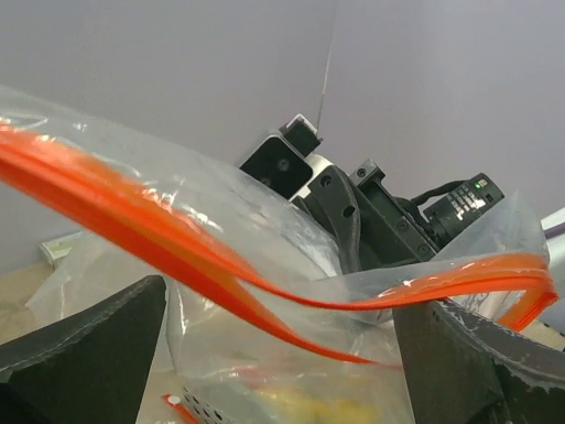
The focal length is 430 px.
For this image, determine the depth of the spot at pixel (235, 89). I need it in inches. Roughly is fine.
35

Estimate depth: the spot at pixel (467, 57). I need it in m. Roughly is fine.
0.78

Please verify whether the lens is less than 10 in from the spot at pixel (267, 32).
Nope.

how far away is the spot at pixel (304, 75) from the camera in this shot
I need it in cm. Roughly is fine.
100

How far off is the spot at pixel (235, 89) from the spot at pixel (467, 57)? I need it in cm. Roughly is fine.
46

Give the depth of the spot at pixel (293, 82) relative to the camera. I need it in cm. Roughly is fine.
99

